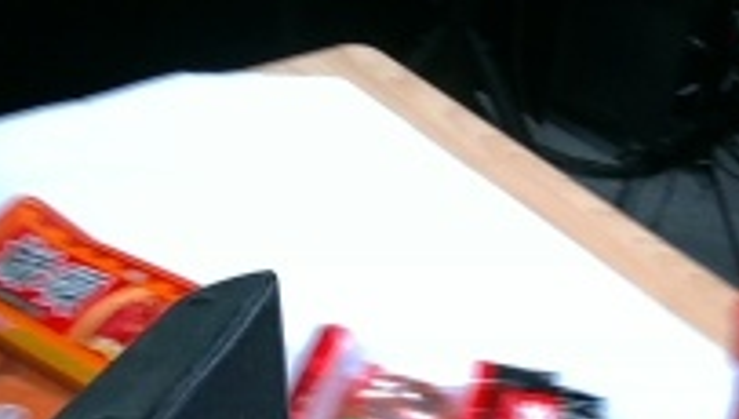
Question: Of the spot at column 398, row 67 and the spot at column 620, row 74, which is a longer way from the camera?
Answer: spot at column 620, row 74

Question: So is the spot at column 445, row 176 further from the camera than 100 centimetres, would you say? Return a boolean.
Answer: False

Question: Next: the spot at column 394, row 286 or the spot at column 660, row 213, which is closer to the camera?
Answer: spot at column 394, row 286

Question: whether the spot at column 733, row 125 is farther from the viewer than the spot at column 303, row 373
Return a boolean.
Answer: True

